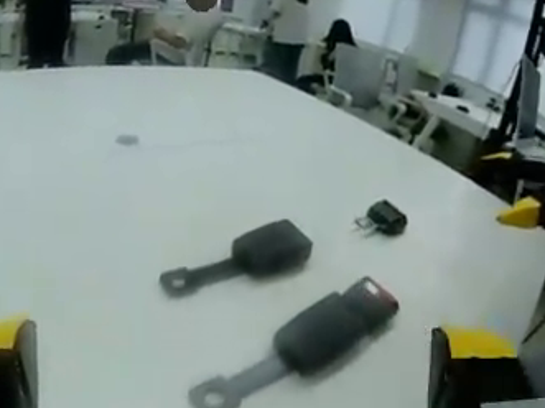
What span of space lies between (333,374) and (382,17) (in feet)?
20.447

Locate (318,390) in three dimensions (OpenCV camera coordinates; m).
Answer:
(0.040, 0.150, 0.250)

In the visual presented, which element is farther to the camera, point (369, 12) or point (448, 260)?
point (369, 12)

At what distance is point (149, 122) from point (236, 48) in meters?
3.864

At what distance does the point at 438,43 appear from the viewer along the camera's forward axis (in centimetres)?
468.4

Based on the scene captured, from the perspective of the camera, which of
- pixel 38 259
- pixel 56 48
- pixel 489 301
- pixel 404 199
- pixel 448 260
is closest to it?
pixel 38 259

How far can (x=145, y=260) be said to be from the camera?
323 millimetres

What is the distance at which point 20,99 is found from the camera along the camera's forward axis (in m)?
0.562

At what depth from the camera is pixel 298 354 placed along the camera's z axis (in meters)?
0.255

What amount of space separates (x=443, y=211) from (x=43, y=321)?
2.049 feet

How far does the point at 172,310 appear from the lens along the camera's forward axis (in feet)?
0.932

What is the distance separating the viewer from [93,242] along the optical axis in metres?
0.320

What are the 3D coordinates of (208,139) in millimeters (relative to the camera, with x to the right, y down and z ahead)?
(-116, -117, 615)

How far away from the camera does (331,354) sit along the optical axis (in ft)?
0.866

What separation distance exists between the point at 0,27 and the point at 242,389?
3.042m

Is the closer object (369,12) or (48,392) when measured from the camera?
(48,392)

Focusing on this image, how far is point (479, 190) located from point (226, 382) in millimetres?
760

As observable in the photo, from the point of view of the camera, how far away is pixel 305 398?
0.792 feet

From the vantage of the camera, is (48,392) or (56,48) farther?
(56,48)

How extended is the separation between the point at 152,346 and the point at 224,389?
0.065 m

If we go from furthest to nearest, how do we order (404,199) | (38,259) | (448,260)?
(404,199), (448,260), (38,259)

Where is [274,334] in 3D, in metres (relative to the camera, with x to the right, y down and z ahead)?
(0.004, 0.115, 0.290)

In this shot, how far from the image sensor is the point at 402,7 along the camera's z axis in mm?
4910
